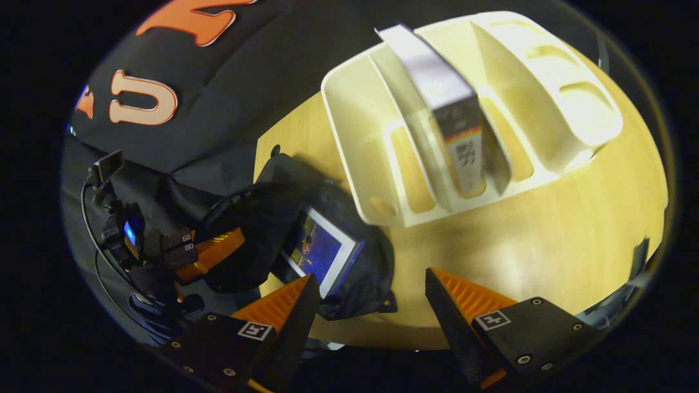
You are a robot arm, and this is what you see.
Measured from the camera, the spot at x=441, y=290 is 106 millimeters away.
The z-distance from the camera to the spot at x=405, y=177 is 343 millimeters.
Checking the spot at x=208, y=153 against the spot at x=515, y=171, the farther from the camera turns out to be the spot at x=208, y=153.
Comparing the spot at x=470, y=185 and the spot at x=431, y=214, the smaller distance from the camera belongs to the spot at x=470, y=185.
